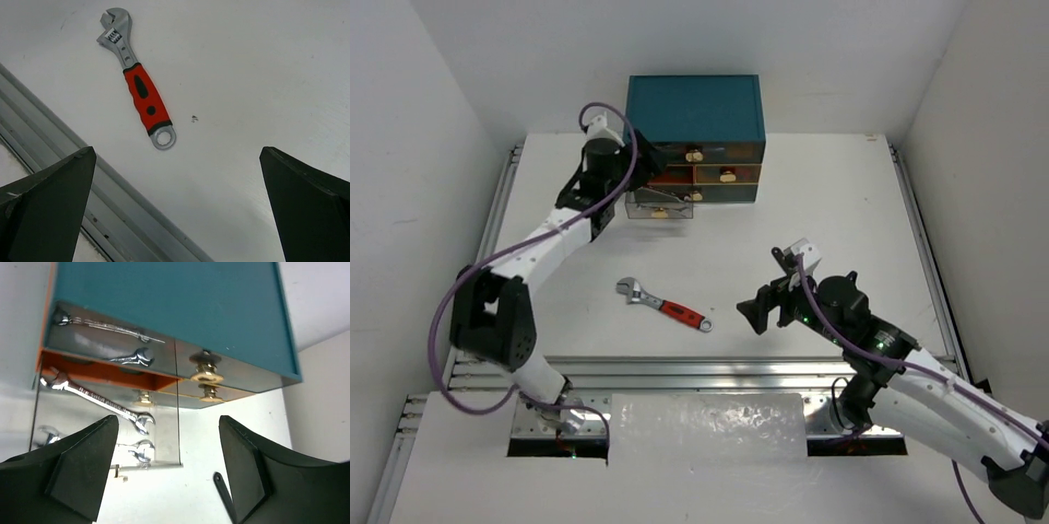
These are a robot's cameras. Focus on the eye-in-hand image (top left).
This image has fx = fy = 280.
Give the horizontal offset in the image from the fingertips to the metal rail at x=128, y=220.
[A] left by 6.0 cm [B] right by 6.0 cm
[A]

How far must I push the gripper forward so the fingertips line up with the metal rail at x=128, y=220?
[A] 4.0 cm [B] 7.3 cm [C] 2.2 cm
[A]

